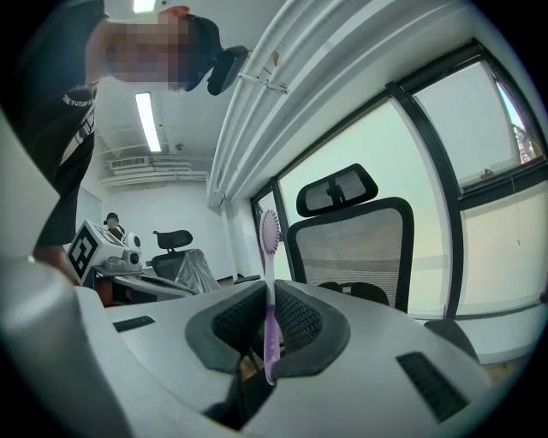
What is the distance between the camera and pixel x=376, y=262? 36.6 centimeters.
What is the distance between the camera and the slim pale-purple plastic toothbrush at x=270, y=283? 10.7 centimeters.
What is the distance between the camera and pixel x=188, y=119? 183.4 centimeters.
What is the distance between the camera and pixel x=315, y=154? 128.9 centimeters.
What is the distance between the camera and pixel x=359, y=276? 39.2 centimeters.
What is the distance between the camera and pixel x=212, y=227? 306.8 centimeters.
